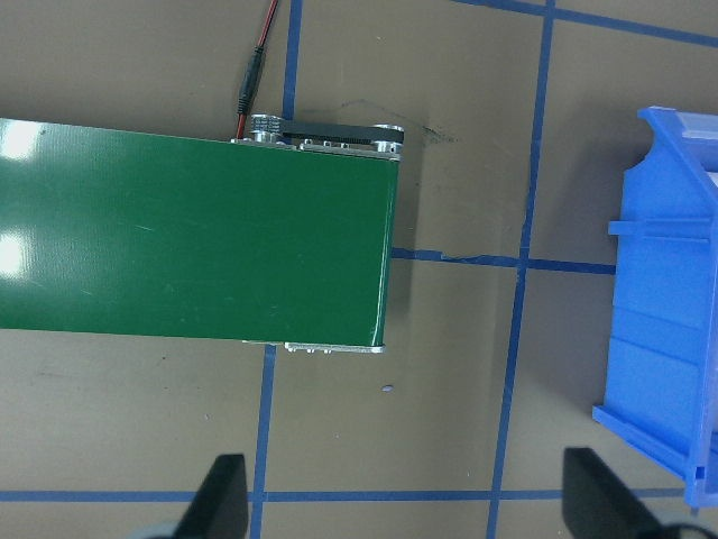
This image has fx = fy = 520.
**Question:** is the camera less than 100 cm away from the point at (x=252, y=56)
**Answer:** yes

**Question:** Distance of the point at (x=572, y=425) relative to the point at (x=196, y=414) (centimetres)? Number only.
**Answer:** 37.2

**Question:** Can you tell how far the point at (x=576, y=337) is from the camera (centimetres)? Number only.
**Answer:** 52.5

